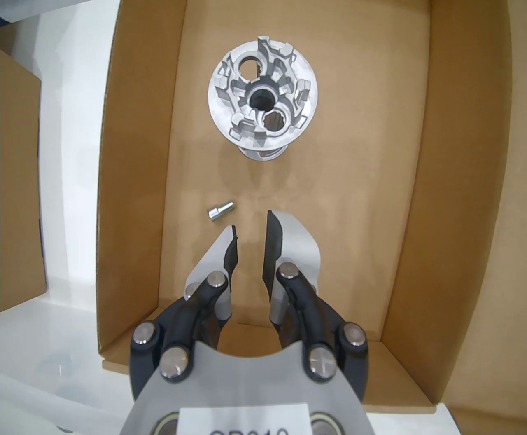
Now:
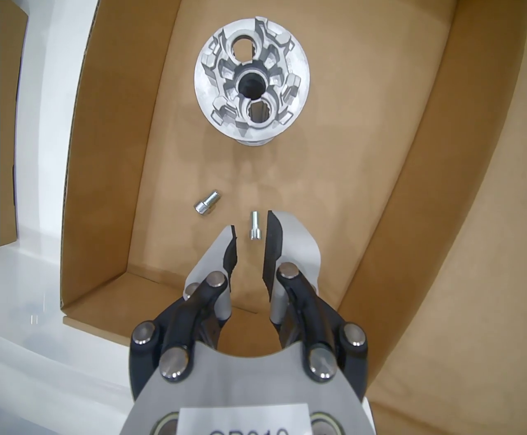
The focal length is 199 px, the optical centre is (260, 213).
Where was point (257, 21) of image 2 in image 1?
[259, 41]
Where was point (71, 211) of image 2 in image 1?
[104, 248]
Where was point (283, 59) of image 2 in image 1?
[290, 69]
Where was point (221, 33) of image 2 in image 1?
[229, 58]
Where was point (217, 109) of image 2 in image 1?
[235, 125]
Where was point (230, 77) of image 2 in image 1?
[242, 95]
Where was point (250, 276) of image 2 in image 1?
hidden
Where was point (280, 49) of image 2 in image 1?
[286, 60]
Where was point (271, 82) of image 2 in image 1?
[281, 92]
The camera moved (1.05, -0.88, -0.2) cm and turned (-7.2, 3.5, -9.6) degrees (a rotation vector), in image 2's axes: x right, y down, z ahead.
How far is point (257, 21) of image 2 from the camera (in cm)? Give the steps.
In image 1: (259, 41)
Lens distortion: too large to triangulate
Depth ≈ 8.9 cm
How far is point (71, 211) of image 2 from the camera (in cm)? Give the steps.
In image 1: (104, 248)
Lens distortion: too large to triangulate
Depth ≈ 11.1 cm
